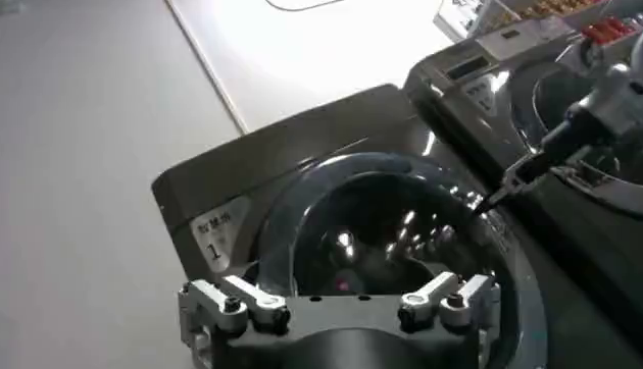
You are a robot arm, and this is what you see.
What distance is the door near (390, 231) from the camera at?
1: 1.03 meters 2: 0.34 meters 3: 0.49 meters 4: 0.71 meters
4
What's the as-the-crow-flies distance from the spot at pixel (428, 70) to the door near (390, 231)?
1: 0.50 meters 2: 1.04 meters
1
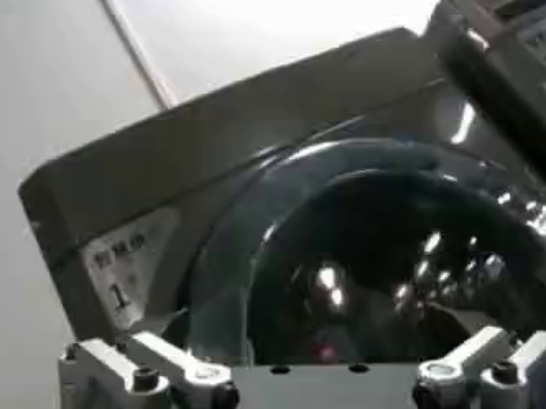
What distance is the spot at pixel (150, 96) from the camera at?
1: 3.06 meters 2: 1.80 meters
2
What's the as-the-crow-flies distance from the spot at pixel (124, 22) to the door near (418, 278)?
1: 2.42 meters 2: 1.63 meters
2
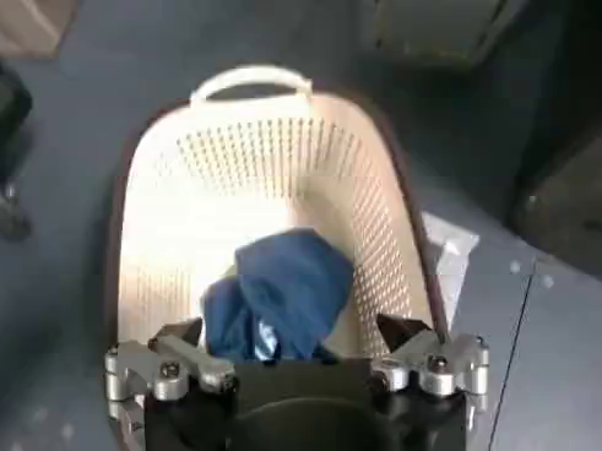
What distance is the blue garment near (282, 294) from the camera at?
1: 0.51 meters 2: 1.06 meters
1
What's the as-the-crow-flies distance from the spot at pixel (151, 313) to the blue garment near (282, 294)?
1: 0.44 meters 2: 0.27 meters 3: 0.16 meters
3
